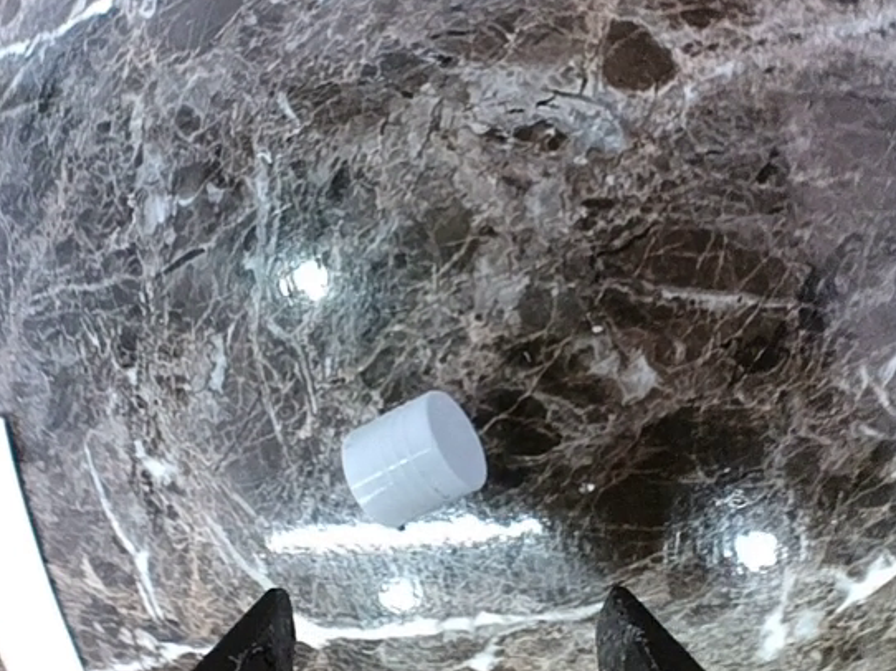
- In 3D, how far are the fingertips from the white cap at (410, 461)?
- 3.1 cm
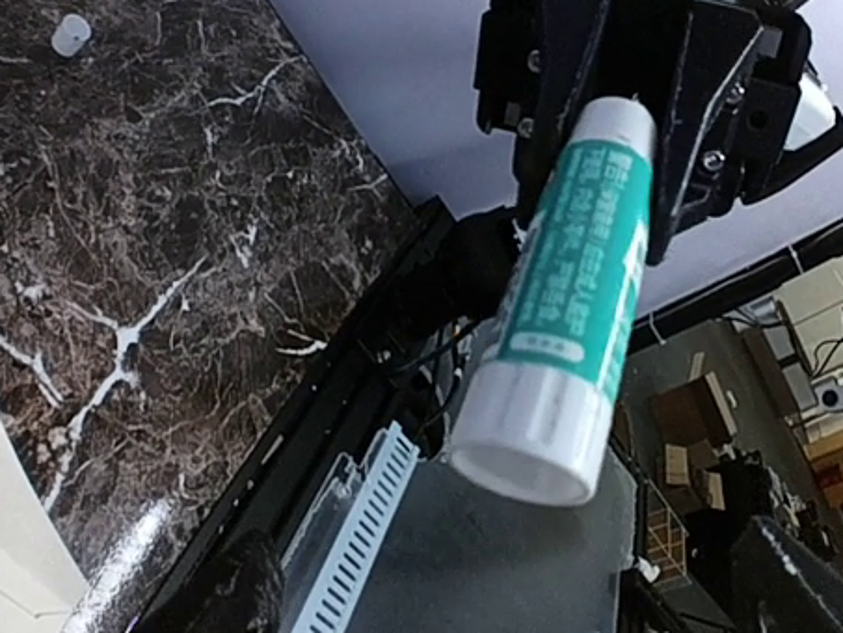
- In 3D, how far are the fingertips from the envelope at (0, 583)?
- 28.5 cm
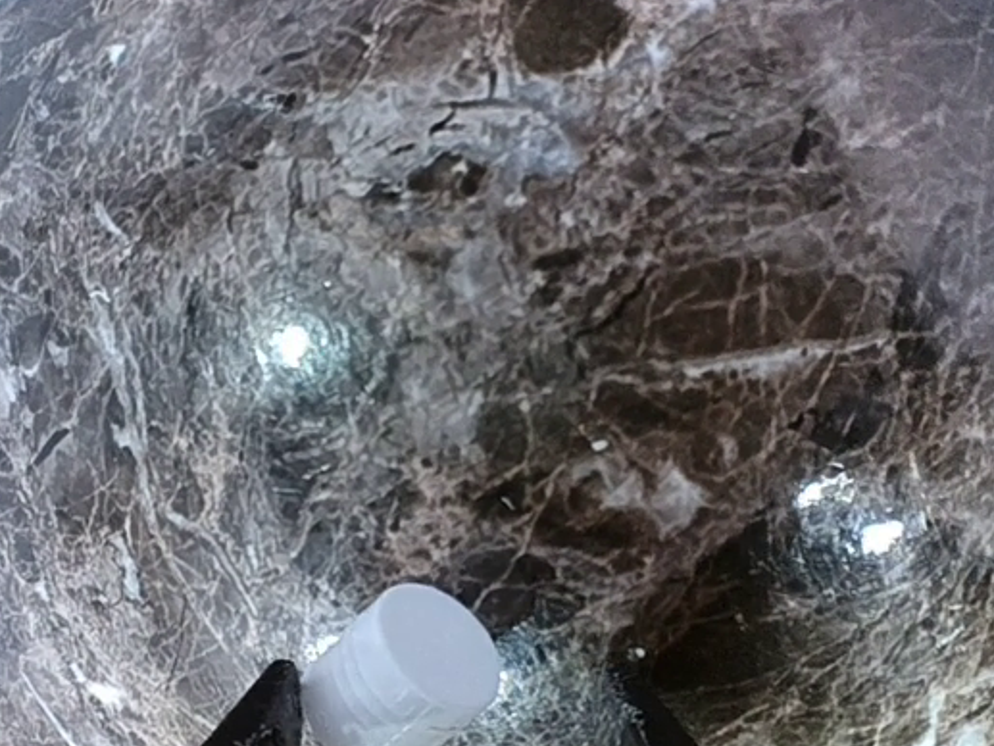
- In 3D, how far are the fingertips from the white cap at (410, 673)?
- 1.6 cm
